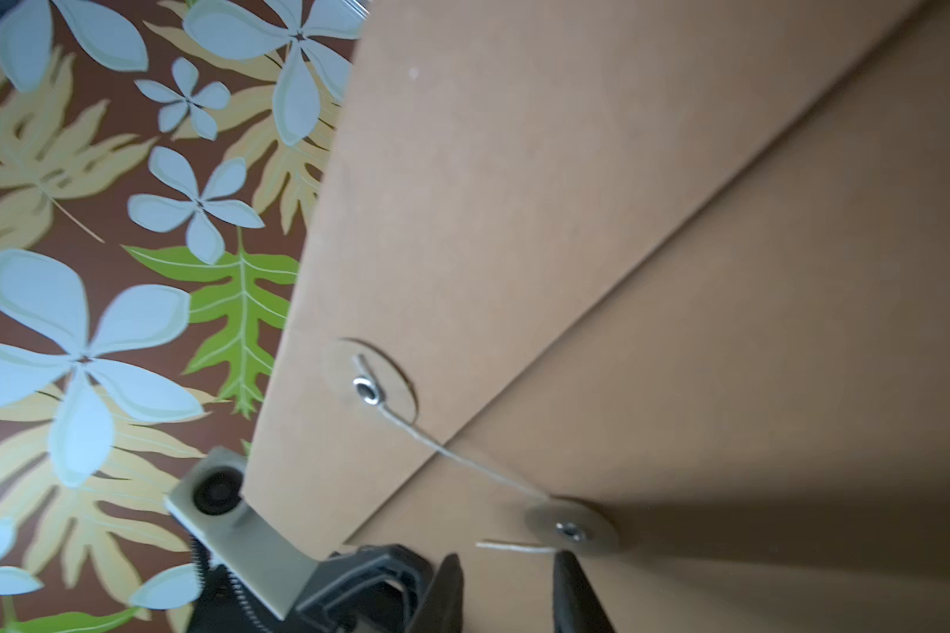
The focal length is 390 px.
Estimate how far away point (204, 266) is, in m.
0.54
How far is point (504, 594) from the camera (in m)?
0.14
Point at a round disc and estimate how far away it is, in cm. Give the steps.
Position in the image: (567, 524)
Opposite edges: (525, 512), (619, 540)
Size in the image = sqrt((619 - 525)**2 + (540 - 512)**2) = 98 px
True size ~ 2.2 cm
Depth = focal length * true size / size in the image = 390 * 2.2 / 98 = 8.8 cm
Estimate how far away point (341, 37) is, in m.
0.60
